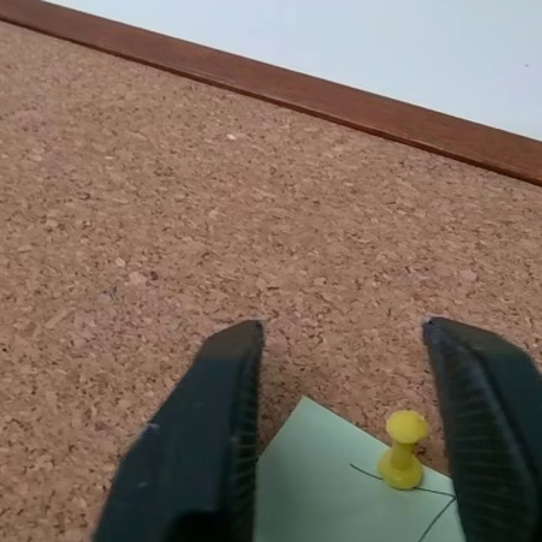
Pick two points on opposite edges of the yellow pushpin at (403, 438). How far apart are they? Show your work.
Physical size ≈ 1.4 cm
Endpoints: (398, 488), (407, 409)
Size in pixels = sqrt((407 - 398)^2 + (488 - 409)^2) = 80 px
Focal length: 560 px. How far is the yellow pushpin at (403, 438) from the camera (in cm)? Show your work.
Distance = focal length * physical size / size in pixels = 560 * 1.4 / 80 = 9.8 cm
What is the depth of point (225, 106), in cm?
17.3
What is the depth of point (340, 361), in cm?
11.3
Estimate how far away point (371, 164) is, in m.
0.15
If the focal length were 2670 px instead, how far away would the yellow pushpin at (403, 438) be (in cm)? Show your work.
Distance = focal length * physical size / size in pixels = 2670 * 1.4 / 80 = 46.7 cm
